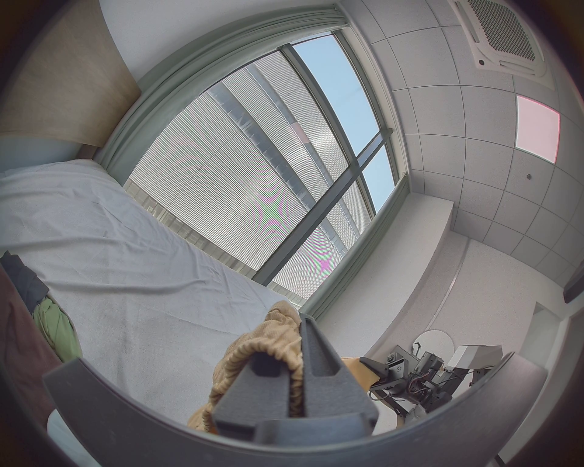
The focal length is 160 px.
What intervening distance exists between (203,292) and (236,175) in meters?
0.844

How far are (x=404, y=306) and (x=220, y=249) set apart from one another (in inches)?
86.91

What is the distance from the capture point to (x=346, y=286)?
2.073 meters

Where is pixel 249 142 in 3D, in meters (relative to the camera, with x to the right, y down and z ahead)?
(-0.317, -0.689, 1.073)

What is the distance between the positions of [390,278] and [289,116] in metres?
2.176

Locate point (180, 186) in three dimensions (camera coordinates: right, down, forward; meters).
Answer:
(-0.745, -0.320, 0.905)

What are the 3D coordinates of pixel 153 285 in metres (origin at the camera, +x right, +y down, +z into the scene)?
(-0.453, 0.172, 0.399)

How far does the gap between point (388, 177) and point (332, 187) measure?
1312 millimetres

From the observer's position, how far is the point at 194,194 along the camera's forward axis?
97.9 cm

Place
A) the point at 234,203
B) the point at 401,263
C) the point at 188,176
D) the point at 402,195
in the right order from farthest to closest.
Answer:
the point at 402,195, the point at 401,263, the point at 234,203, the point at 188,176

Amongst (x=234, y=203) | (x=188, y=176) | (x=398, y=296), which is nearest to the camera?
(x=188, y=176)

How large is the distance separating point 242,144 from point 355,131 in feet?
4.532

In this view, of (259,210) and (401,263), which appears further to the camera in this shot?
(401,263)

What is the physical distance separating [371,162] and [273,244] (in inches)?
66.22

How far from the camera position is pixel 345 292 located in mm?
2056

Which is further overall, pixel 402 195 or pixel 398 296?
pixel 402 195

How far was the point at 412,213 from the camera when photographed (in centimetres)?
216.2

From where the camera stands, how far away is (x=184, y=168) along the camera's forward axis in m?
0.880

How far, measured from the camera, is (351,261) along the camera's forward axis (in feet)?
6.334

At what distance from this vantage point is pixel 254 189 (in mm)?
1226

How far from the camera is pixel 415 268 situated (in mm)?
1720

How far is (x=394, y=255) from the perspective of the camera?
1.982 m
